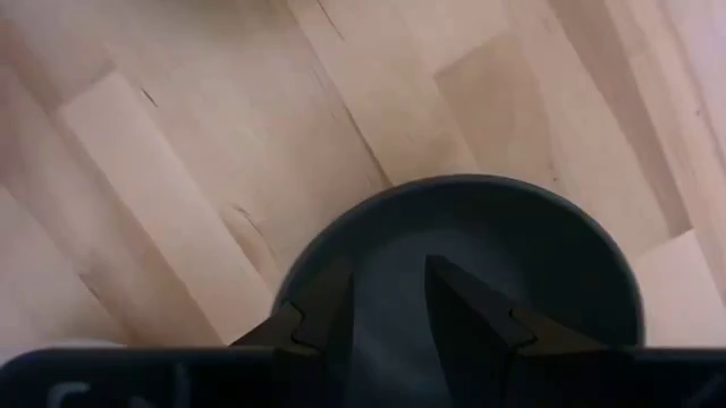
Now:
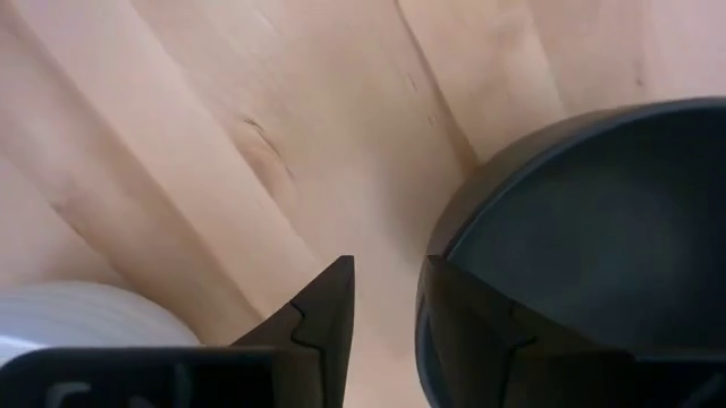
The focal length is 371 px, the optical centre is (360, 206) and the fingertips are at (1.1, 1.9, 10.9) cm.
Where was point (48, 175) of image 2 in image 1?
[79, 251]
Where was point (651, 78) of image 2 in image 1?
[561, 177]
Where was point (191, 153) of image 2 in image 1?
[191, 233]
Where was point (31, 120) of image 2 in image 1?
[69, 207]
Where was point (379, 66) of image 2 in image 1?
[342, 168]
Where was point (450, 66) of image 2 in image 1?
[398, 166]
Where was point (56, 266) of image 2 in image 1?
[72, 321]
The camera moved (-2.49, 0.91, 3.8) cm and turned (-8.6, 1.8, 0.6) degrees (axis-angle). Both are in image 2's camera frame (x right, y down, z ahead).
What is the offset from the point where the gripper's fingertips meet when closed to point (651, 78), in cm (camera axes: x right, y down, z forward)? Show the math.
In image 1: (561, 177)
Lens distortion: small
Corrected for the turn = (561, 177) rotated by (8.6, -1.8, -0.6) degrees = (550, 119)
Parallax in x = 550 − 651 = -101 px
Pixels from centre = 550 − 360 = 190 px
Depth = (focal length × move right − pixels from centre × move ahead) ÷ parallax = (371 × (-2.49) − 190 × 3.8) ÷ (-101) = (-923.79 − 722) ÷ (-101) = -1645.79 ÷ (-101) = 16.3 cm
Right of the camera ≈ 13.0 cm
Down from the camera ≈ -5.7 cm
From the fingertips = (right, down, depth) − fingertips = (13.0, -5.7, 16.3) − (1.1, 1.9, 10.9) = (11.9, -7.6, 5.4) cm
Between the fingers? no
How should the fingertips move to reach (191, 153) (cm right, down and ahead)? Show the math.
In image 1: (191, 233)
Lens distortion: small
Corrected for the turn = (191, 233) rotated by (8.6, -1.8, -0.6) degrees = (177, 179)
Parallax in y = 179 − 153 = 26 px
Pixels from centre = 179 − 206 = -27 px
Depth = (focal length × move down − pixels from centre × move ahead) ÷ parallax = (371 × 0.91 − (-27) × 3.8) ÷ 26 = (337.61 − (-102.6)) ÷ 26 = 440.21 ÷ 26 = 16.9 cm
Right of the camera = (x − centre x) × depth ÷ focal length = (191 − 360) × 16.9 ÷ 371 = -7.7 cm
Down from the camera = (y − centre y) × depth ÷ focal length = (153 − 206) × 16.9 ÷ 371 = -2.4 cm
From the fingertips = (right, down, depth) − fingertips = (-7.7, -2.4, 16.9) − (1.1, 1.9, 10.9) = (-8.8, -4.3, 6.0) cm
Between the fingers? no
